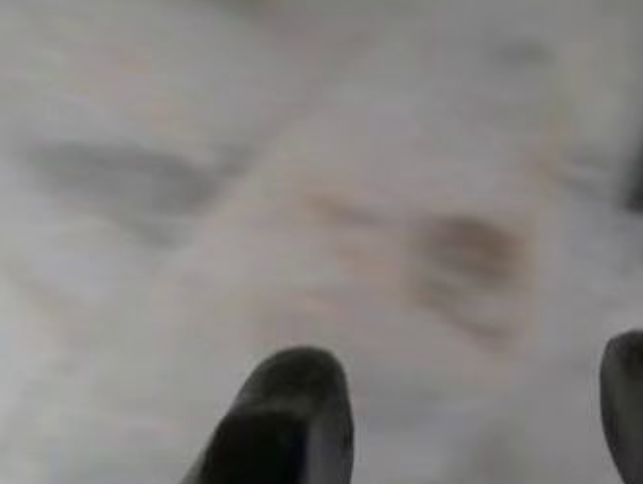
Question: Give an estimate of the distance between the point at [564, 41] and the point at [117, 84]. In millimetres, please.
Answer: 428

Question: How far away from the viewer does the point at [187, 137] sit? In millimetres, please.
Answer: 763

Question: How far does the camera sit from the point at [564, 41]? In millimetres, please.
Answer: 732

